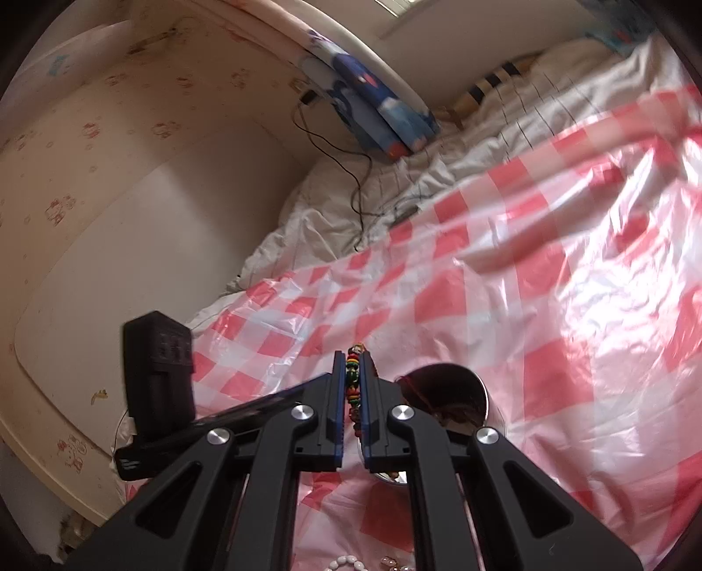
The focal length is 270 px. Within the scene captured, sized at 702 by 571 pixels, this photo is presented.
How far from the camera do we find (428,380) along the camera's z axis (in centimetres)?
20.0

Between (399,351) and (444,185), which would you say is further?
(444,185)

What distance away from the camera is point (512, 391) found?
17.0 cm

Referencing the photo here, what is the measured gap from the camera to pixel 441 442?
0.212ft

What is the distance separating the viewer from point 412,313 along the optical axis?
0.283 m

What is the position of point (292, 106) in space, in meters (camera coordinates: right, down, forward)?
(-0.247, -0.781, 0.903)

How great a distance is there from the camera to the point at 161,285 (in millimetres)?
665

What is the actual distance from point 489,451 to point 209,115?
52.51 inches

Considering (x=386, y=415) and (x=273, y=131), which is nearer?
(x=386, y=415)

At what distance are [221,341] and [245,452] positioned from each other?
45.9cm

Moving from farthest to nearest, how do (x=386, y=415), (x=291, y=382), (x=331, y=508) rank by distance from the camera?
(x=291, y=382) → (x=331, y=508) → (x=386, y=415)

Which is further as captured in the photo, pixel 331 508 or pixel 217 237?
pixel 217 237

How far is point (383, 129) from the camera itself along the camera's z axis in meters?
0.657

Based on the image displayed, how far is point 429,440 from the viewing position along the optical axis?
0.066 m

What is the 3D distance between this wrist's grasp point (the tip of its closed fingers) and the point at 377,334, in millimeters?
173

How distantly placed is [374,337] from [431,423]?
0.227 m

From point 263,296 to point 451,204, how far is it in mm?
417

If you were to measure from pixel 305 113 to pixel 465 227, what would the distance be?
35.58 inches

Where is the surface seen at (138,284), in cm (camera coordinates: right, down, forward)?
(-63.5, -3.1, 61.6)

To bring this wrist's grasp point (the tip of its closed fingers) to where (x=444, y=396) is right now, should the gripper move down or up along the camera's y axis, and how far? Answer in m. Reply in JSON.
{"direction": "down", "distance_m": 0.045}

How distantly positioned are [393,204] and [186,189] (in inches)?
27.96

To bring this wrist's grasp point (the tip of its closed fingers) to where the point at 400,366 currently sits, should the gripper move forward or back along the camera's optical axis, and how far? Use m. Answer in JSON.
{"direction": "forward", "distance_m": 0.135}

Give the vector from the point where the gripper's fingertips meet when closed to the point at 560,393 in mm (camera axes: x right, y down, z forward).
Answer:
(136, 29, 0)

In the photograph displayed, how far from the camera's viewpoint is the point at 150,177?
2.229 feet

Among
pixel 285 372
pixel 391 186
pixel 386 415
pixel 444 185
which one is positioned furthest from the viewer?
pixel 391 186

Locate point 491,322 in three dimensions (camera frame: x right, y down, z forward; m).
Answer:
(0.128, 0.025, 0.223)

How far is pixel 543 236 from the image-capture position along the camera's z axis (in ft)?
0.728
